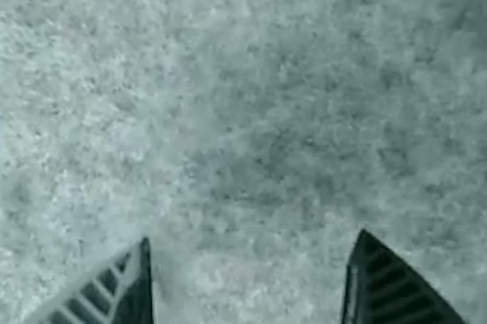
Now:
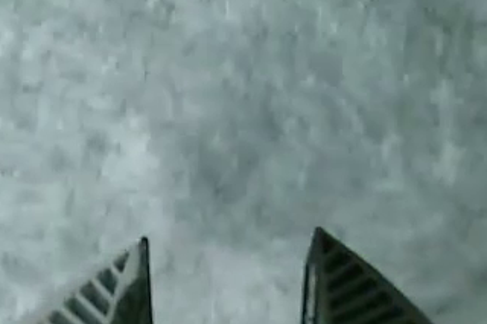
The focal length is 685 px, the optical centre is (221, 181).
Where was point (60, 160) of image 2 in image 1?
[384, 76]
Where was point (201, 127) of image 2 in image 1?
out of view
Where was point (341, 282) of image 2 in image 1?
on the gripper
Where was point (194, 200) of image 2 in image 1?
out of view
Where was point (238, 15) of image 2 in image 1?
out of view
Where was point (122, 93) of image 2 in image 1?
[457, 6]
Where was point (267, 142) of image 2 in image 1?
out of view
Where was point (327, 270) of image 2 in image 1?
on the gripper
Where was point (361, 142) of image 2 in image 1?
out of view
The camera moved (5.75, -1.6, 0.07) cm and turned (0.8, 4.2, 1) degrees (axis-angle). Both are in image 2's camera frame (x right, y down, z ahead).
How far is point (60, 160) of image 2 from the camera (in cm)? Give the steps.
In image 1: (384, 76)
Lens distortion: small
With the camera's turn undone = (384, 76) rotated by (-0.8, -4.2, -1) degrees = (330, 85)
Shift in x = 330 - 60 = 270 px
Pixels from centre = 330 - 221 = 109 px
Depth = (focal length * move right - pixels from centre * move ahead) / shift = (685 * 5.75 - 109 * 0.07) / 270 = (3938.75 - 7.63) / 270 = 3931.12 / 270 = 14.6 cm
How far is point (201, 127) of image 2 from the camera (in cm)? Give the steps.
In image 1: out of view, so can't triangulate
Depth: about 14.6 cm
